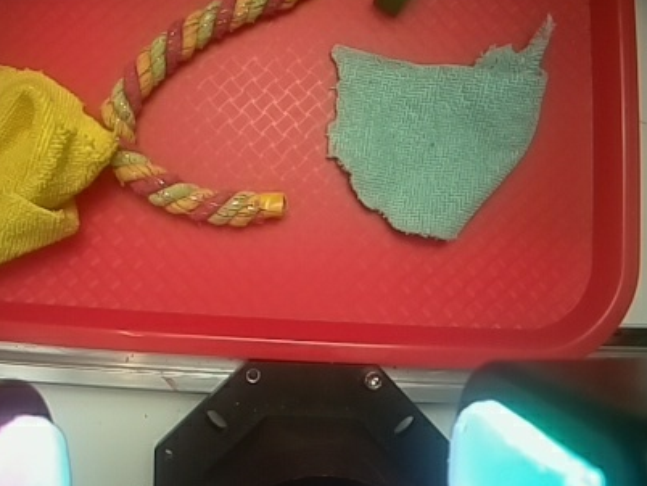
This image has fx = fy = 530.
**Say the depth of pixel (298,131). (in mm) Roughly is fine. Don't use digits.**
Two hundred eighty-six millimetres

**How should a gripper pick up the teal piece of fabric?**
Pinch a bit of the fabric gently between the fingers and lift it slowly, since it is flat and limp.

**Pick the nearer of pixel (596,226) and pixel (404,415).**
Pixel (404,415)

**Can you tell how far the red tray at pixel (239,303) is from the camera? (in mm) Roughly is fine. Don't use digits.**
Two hundred eighty millimetres

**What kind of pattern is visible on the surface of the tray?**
A crisscross, woven-like texture

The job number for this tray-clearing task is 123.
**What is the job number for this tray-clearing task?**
The job number is 123.

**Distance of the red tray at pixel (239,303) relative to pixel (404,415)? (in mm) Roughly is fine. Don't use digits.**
Ninety-eight millimetres

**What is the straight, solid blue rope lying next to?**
The rope is curved and multicoloured, not straight and blue.

